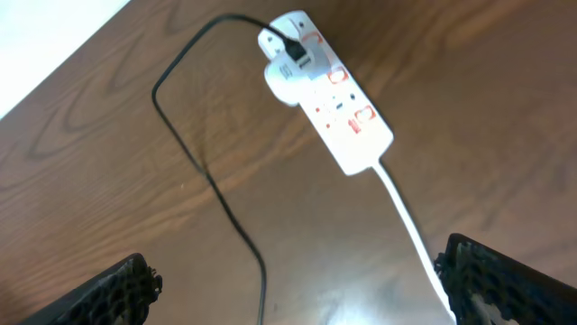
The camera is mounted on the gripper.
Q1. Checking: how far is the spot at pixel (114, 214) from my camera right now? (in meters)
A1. Looks like 0.436m.

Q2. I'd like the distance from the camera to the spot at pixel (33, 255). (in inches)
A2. Maybe 18.9in.

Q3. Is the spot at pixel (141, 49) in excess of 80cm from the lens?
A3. No

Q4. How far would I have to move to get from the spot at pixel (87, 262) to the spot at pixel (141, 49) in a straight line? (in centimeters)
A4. Straight line: 33.7cm.

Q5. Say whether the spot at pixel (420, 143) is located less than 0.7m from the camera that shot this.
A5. Yes

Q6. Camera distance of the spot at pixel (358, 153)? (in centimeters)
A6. Maybe 31.6cm.

